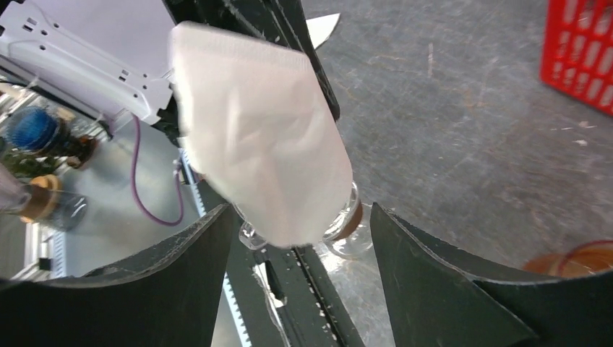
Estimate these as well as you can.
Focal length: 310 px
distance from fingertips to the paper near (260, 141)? 41 mm
